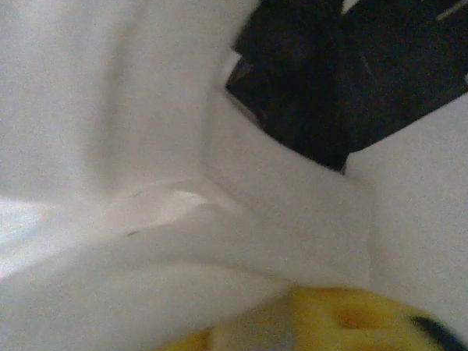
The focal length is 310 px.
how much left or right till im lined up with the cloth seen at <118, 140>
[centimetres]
4.4 centimetres to the left
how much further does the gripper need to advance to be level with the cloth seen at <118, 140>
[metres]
0.024 metres
